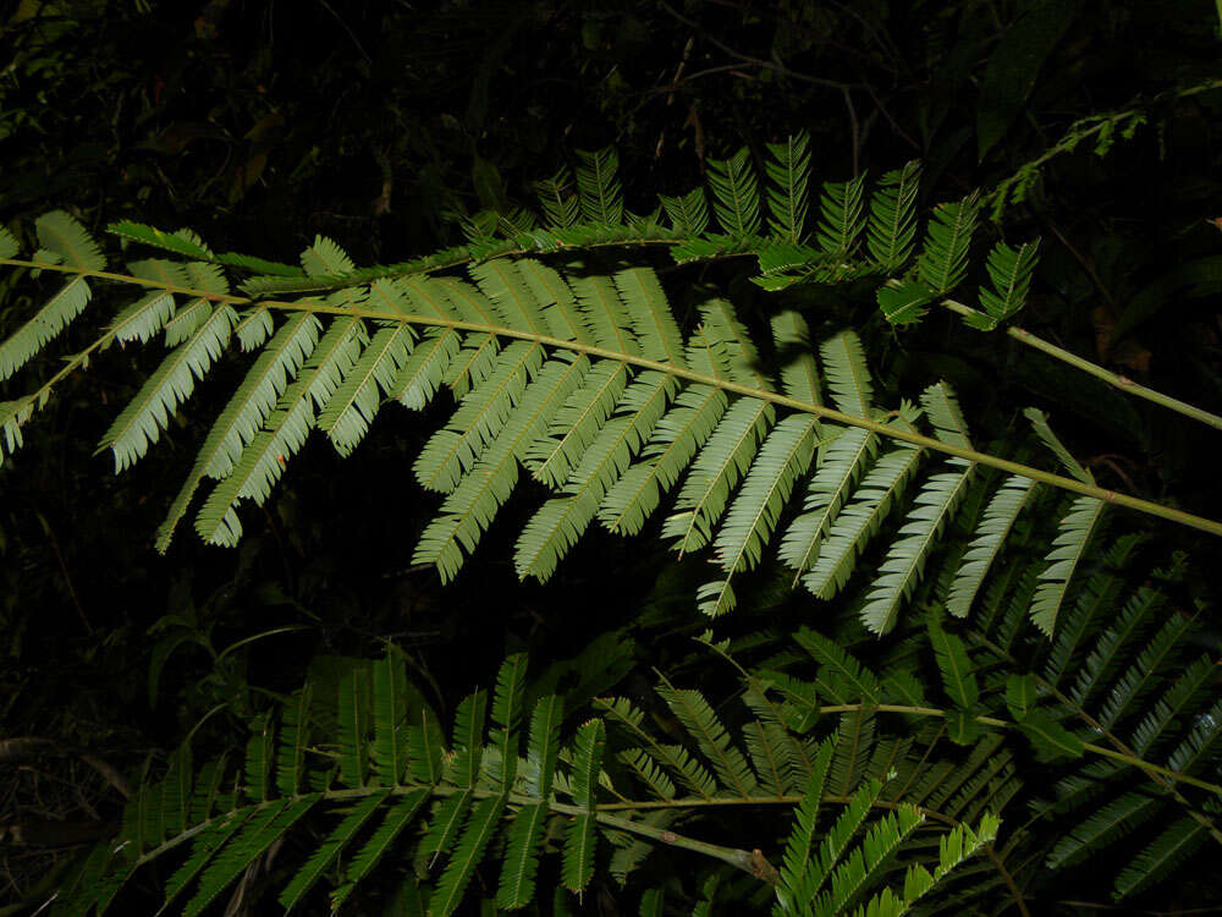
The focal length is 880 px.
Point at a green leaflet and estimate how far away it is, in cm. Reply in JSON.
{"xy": [245, 413], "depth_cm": 22.2}
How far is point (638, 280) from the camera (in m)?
0.24
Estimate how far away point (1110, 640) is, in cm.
26.1
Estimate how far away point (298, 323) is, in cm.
22.6
